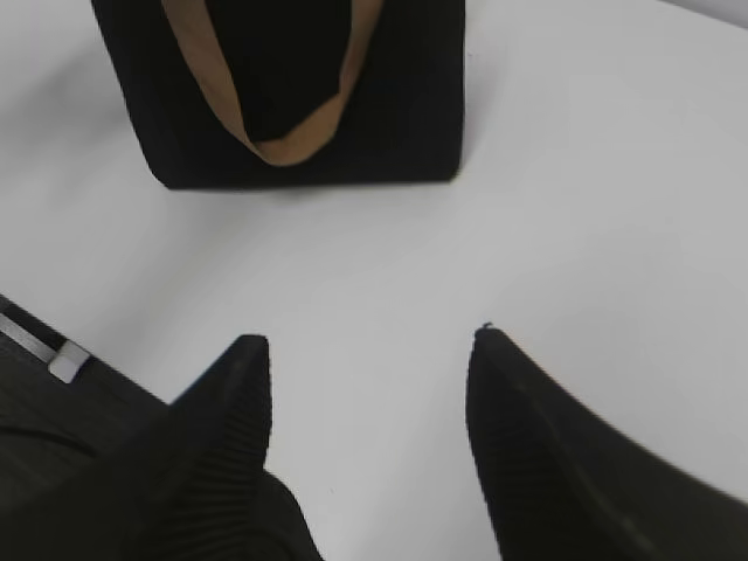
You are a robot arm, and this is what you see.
Which way should I jog the tool to line it up with the bag near (x=276, y=64), left or right?
(A) right (B) left
B

Teleop check — nudging the hand 39 cm forward, would it still be short of the bag near (x=276, y=64)?
(A) No (B) Yes
A

